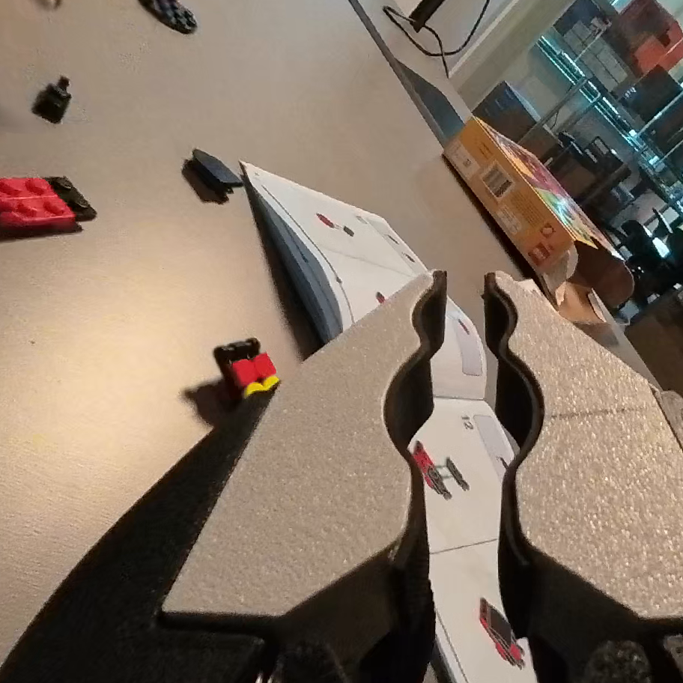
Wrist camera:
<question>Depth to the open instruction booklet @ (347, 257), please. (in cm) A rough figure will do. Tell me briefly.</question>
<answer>About 28 cm.</answer>
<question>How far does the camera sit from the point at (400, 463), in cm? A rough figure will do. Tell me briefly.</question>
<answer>That's 8 cm.</answer>
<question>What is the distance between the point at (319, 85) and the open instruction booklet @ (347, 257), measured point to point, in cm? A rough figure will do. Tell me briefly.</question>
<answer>I get 23 cm.</answer>
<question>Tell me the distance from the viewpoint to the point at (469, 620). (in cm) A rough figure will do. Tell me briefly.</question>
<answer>Approximately 20 cm.</answer>
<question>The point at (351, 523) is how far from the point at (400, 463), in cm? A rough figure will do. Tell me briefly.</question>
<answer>Best guess: 1 cm.</answer>
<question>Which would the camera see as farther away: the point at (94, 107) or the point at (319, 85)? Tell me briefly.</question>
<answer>The point at (319, 85) is the more distant one.</answer>
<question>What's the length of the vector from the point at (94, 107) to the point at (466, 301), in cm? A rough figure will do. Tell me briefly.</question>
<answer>22 cm</answer>
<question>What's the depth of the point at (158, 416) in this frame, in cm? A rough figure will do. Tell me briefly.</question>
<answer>It's 19 cm away.</answer>
